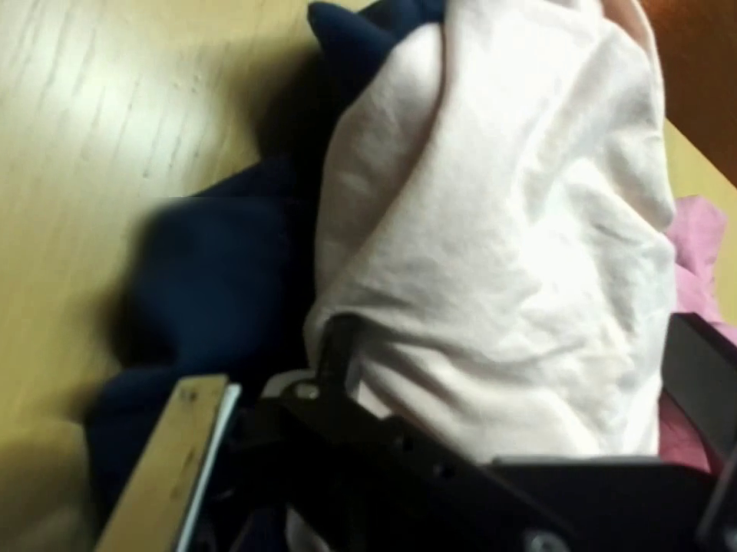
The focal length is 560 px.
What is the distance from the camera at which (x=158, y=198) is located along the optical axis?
7.67 inches

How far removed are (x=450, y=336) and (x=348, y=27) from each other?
0.102 metres

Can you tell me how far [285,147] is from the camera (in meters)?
0.224

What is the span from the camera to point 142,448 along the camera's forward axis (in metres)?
0.167

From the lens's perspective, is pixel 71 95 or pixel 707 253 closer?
pixel 71 95

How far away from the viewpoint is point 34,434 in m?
0.173

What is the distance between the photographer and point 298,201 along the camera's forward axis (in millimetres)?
192

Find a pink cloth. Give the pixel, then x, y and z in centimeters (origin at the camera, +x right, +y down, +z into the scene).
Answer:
(698, 238), at (22.3, -2.6, 36.4)

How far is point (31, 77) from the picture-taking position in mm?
175

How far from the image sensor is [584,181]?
18.8cm

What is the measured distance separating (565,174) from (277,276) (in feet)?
0.330

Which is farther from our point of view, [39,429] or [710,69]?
[710,69]

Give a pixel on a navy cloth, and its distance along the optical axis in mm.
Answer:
(214,276), 174 mm

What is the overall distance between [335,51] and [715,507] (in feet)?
0.530

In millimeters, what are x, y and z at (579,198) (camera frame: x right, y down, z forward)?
(72, -26, 187)

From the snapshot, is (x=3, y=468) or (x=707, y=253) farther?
(x=707, y=253)

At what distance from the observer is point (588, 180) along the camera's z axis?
0.189 meters

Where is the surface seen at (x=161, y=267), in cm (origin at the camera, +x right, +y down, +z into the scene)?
(-6.1, -0.3, 17.2)
